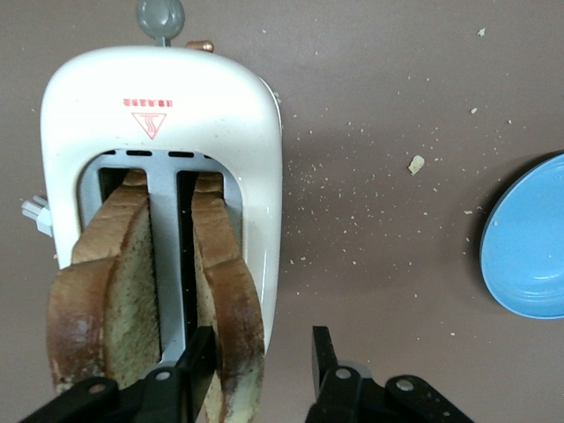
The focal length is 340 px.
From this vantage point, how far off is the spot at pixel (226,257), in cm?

15.1 cm from the camera.

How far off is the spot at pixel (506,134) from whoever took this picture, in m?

0.344 m or so.

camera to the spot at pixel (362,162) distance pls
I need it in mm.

About 346 mm from the camera.

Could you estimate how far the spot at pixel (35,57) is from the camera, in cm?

About 29.9 cm from the camera.

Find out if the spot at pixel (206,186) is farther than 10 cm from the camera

yes

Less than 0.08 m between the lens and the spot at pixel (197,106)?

no

